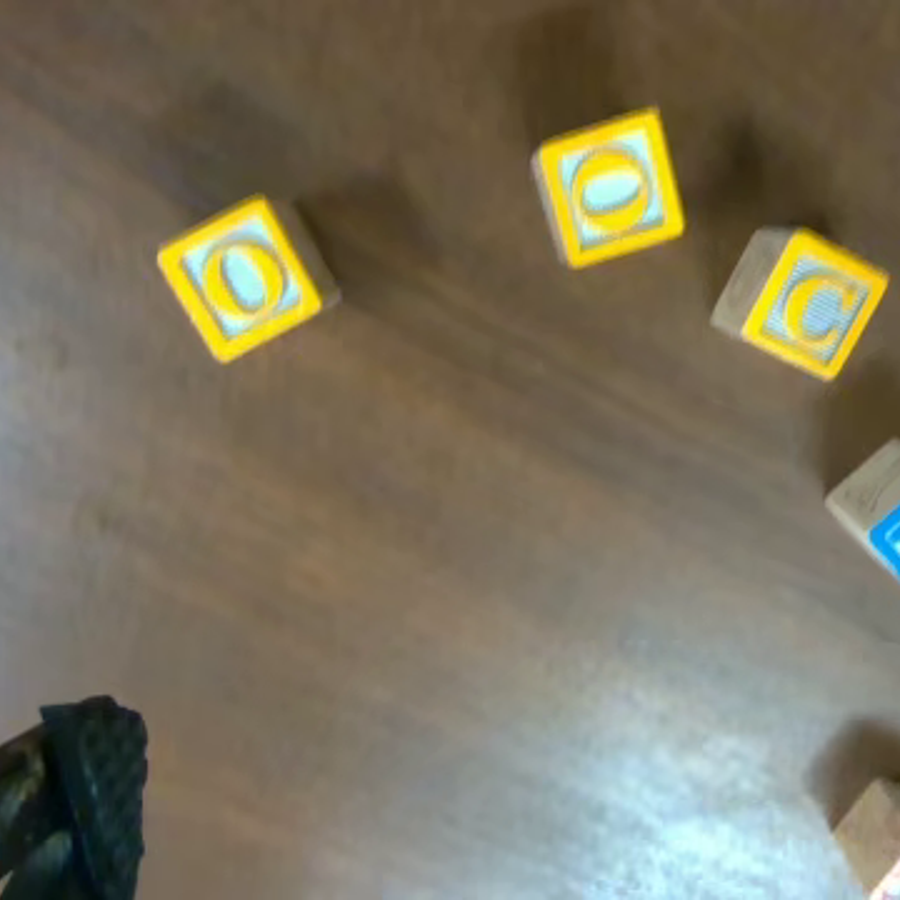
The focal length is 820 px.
<question>Moving the yellow-edged block @ <246, 271> which way, left or right, would make it more off-centre in the picture?</question>
<answer>left</answer>
<question>Suppose a fan blew on the yellow-edged block @ <246, 271> from the side that faces away from the centre of the picture. Which way would it get pushed, right or left?</question>
<answer>right</answer>
